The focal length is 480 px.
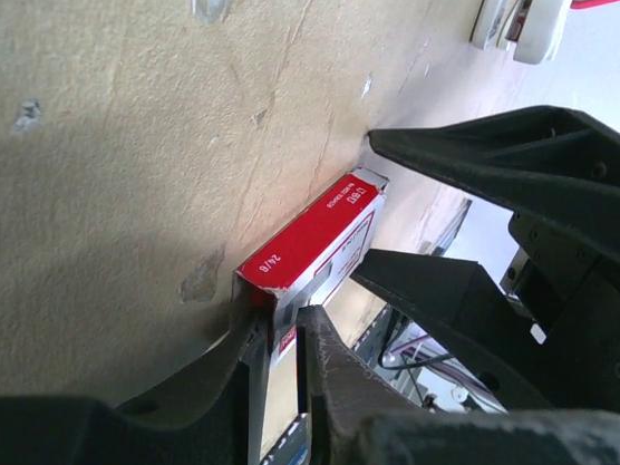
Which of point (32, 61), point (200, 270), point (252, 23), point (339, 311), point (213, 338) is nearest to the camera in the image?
point (32, 61)

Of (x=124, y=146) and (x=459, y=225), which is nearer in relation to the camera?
(x=124, y=146)

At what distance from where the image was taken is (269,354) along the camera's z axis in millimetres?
142

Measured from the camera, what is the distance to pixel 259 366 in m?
0.12

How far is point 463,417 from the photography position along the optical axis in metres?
0.03

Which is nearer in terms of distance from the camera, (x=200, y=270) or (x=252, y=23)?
(x=252, y=23)

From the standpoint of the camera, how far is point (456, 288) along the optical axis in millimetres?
207

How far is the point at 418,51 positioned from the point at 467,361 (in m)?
0.13

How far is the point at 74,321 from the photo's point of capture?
0.276ft

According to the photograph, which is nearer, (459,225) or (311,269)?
(311,269)

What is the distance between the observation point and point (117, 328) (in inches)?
3.80

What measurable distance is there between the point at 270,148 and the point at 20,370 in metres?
0.07

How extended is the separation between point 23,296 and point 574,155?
0.18 m

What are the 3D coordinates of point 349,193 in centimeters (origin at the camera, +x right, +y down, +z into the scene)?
(1.4, -1.4, 17.3)

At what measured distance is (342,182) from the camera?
0.18 m

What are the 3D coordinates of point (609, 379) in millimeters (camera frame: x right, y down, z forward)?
(105, 52, 165)

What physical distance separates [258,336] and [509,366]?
109mm

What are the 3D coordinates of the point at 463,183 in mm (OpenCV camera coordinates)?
(52, -17, 163)

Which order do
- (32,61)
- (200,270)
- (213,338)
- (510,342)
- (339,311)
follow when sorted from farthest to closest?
(339,311)
(510,342)
(213,338)
(200,270)
(32,61)

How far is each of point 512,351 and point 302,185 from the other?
0.351 feet

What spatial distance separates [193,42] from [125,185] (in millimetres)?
26

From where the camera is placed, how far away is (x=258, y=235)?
0.14 meters

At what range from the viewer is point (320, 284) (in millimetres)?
161
